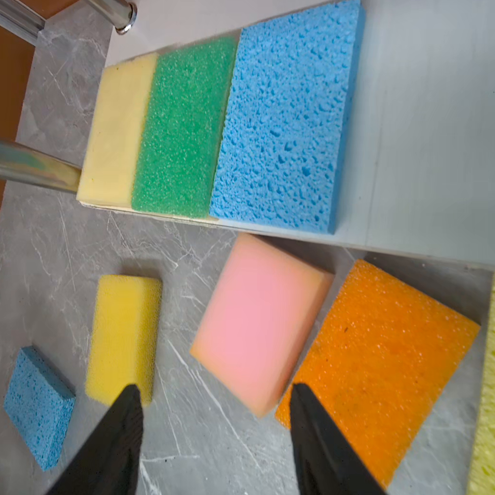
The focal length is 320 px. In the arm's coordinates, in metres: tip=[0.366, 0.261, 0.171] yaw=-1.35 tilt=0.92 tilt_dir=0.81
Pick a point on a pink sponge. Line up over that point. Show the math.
Pink sponge: pixel (269, 293)
Spot straight below the gripper: (338, 349)
Gap right in the picture ≈ -0.041 m
Gap up in the picture ≈ 0.033 m
Picture right, in the arm's axes = (cos(yaw), sin(yaw)) = (cos(-1.35), sin(-1.35)) = (0.219, -0.976)
Picture up, in the arm's axes = (-sin(yaw), cos(yaw)) = (0.976, 0.219)
Move = gap right × picture right + gap up × picture up = -0.041 × (0.219, -0.976) + 0.033 × (0.976, 0.219) = (0.023, 0.047) m
New position = tip + move = (0.366, 0.261) + (0.023, 0.047) = (0.389, 0.308) m
Distance to move = √(0.023² + 0.047²) = 0.052 m
Lined up before the move (within 0.02 m)? 0.052 ≥ 0.02, so no
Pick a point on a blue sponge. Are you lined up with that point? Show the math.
Blue sponge: pixel (289, 109)
Spot straight below the gripper: (338, 349)
Gap right in the picture ≈ 0.001 m
Gap up in the picture ≈ 0.127 m
Picture right, in the arm's axes = (cos(yaw), sin(yaw)) = (cos(-1.35), sin(-1.35)) = (0.219, -0.976)
Picture up, in the arm's axes = (-sin(yaw), cos(yaw)) = (0.976, 0.219)
Move = gap right × picture right + gap up × picture up = 0.001 × (0.219, -0.976) + 0.127 × (0.976, 0.219) = (0.124, 0.027) m
New position = tip + move = (0.366, 0.261) + (0.124, 0.027) = (0.490, 0.288) m
Distance to move = √(0.124² + 0.027²) = 0.127 m
Lined up (within 0.02 m)? 0.127 ≥ 0.02, so no
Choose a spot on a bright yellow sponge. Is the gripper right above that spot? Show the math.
Bright yellow sponge: pixel (122, 358)
Spot straight below the gripper: (338, 349)
Gap right in the picture ≈ -0.196 m
Gap up in the picture ≈ -0.018 m
Picture right, in the arm's axes = (cos(yaw), sin(yaw)) = (cos(-1.35), sin(-1.35)) = (0.219, -0.976)
Picture up, in the arm's axes = (-sin(yaw), cos(yaw)) = (0.976, 0.219)
Move = gap right × picture right + gap up × picture up = -0.196 × (0.219, -0.976) + (-0.018) × (0.976, 0.219) = (-0.060, 0.187) m
New position = tip + move = (0.366, 0.261) + (-0.060, 0.187) = (0.306, 0.448) m
Distance to move = √((-0.060)² + 0.187²) = 0.196 m
Lined up (within 0.02 m)? 0.196 ≥ 0.02, so no
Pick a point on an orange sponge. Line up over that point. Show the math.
Orange sponge: pixel (391, 343)
Spot straight below the gripper: (338, 349)
Gap right in the picture ≈ 0.029 m
Gap up in the picture ≈ 0.005 m
Picture right, in the arm's axes = (cos(yaw), sin(yaw)) = (cos(-1.35), sin(-1.35)) = (0.219, -0.976)
Picture up, in the arm's axes = (-sin(yaw), cos(yaw)) = (0.976, 0.219)
Move = gap right × picture right + gap up × picture up = 0.029 × (0.219, -0.976) + 0.005 × (0.976, 0.219) = (0.011, -0.027) m
New position = tip + move = (0.366, 0.261) + (0.011, -0.027) = (0.377, 0.234) m
Distance to move = √(0.011² + (-0.027)²) = 0.029 m
Lined up before the move (within 0.02 m)? 0.029 ≥ 0.02, so no
